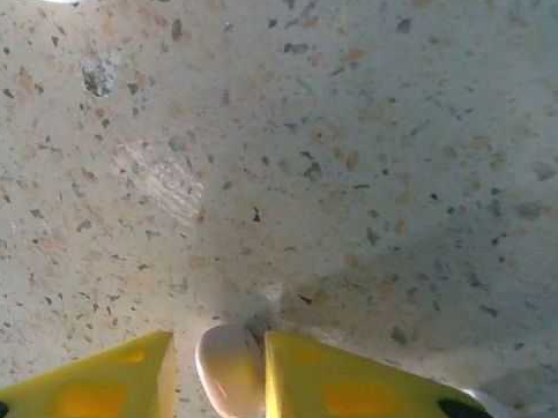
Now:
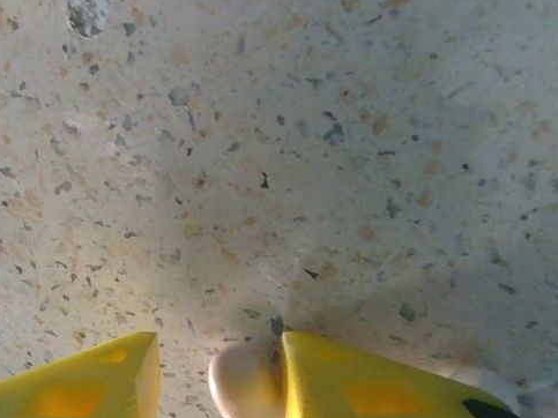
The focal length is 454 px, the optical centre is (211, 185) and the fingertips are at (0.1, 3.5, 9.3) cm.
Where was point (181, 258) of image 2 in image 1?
[189, 287]
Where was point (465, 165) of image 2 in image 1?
[433, 195]
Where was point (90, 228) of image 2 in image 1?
[108, 261]
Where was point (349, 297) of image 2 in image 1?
[342, 321]
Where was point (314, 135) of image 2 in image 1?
[296, 173]
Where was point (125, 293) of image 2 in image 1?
[141, 321]
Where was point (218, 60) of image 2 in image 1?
[208, 111]
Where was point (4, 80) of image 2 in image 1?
[32, 134]
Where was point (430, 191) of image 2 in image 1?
[404, 219]
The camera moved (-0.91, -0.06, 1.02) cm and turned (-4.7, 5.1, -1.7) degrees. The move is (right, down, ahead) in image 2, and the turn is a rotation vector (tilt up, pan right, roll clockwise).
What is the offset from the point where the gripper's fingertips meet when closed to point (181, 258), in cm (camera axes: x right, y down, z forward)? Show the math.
In image 1: (189, 287)
Lens distortion: small
Without the rotation = (189, 287) rotated by (4.7, -5.1, 1.7) degrees = (146, 248)
Parallax in x = 146 - 181 = -35 px
Pixels from centre = 146 - 211 = -65 px
Depth = (focal length * move right - pixels from centre * move ahead) / parallax = (454 * (-0.91) - (-65) * 1.02) / (-35) = (-413.14 - (-66.3)) / (-35) = -346.84 / (-35) = 9.9 cm
Right of the camera = (x - centre x) * depth / focal length = (181 - 211) * 9.9 / 454 = -0.7 cm
Down from the camera = (y - centre y) * depth / focal length = (258 - 185) * 9.9 / 454 = 1.6 cm
From the fingertips = (right, down, depth) - fingertips = (-0.7, 1.6, 9.9) - (0.1, 3.5, 9.3) = (-0.8, -1.9, 0.6) cm
Between the fingers? maybe
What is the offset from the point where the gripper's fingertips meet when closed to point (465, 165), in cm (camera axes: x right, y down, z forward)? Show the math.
In image 1: (433, 195)
Lens distortion: small
Without the rotation = (433, 195) rotated by (4.7, -5.1, 1.7) degrees = (385, 164)
Parallax in x = 385 - 465 = -80 px
Pixels from centre = 385 - 211 = 174 px
Depth = (focal length * move right - pixels from centre * move ahead) / parallax = (454 * (-0.91) - 174 * 1.02) / (-80) = (-413.14 - 177.48) / (-80) = -590.62 / (-80) = 7.4 cm
Right of the camera = (x - centre x) * depth / focal length = (465 - 211) * 7.4 / 454 = 4.1 cm
Down from the camera = (y - centre y) * depth / focal length = (165 - 185) * 7.4 / 454 = -0.3 cm
From the fingertips = (right, down, depth) - fingertips = (4.1, -0.3, 7.4) - (0.1, 3.5, 9.3) = (4.0, -3.8, -1.9) cm
Between the fingers? no
